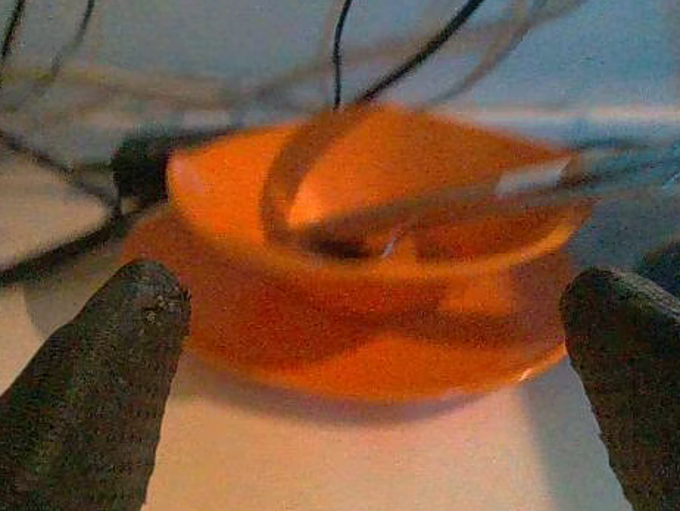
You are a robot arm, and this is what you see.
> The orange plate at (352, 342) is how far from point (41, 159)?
roughly 30.2 cm
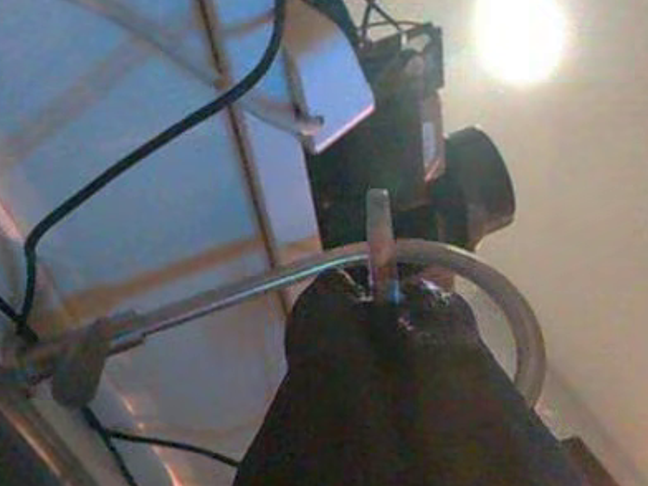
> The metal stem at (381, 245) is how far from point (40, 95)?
roughly 34.6 cm
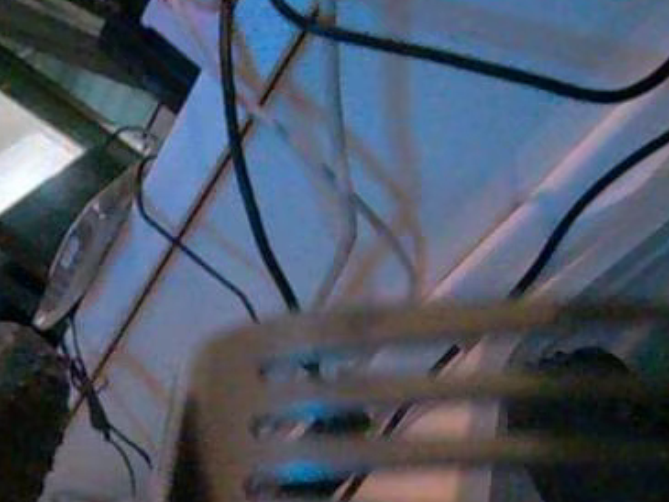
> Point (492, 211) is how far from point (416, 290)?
roughly 7.2 cm
